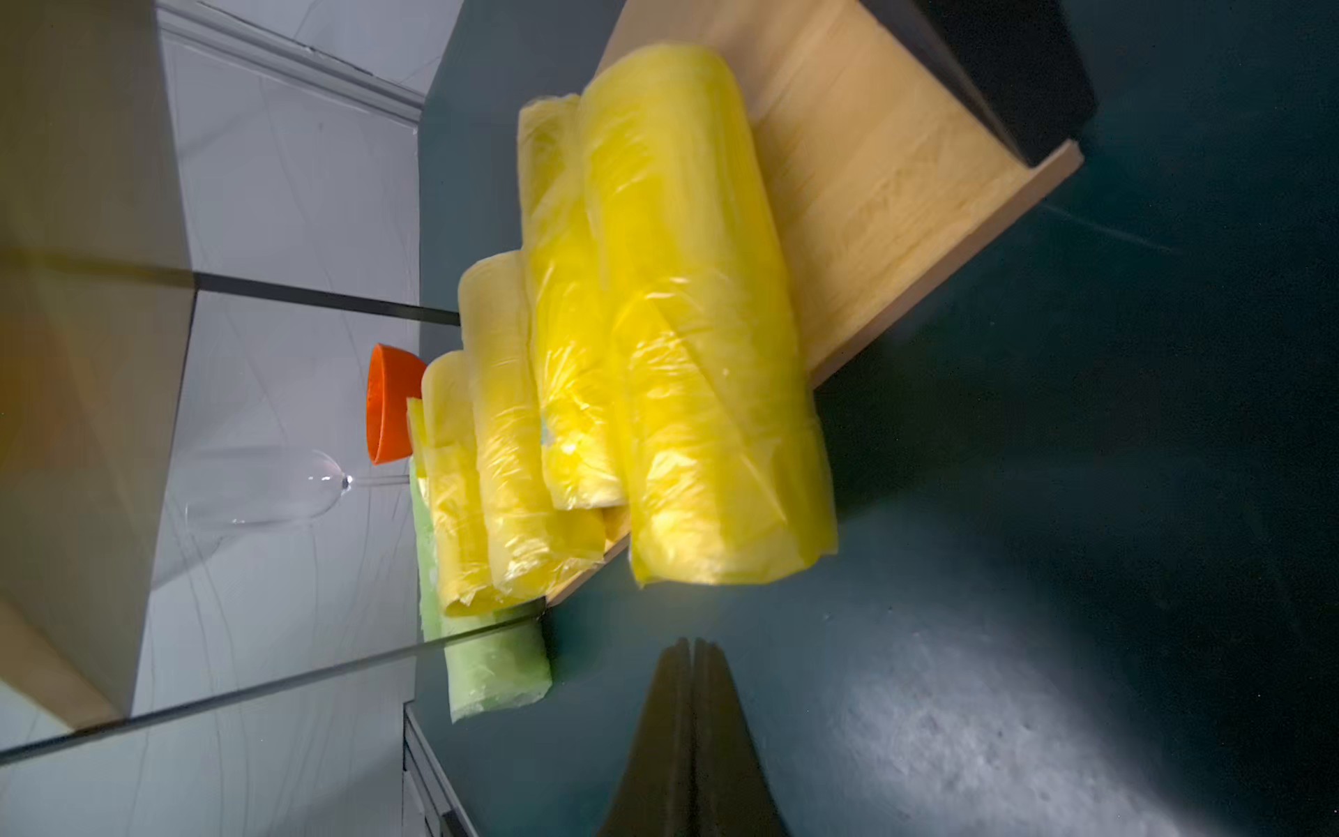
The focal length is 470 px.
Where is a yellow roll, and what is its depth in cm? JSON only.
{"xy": [727, 478], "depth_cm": 10.4}
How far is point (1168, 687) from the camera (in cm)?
8.7
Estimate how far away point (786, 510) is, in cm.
10.4
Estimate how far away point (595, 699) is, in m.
0.235
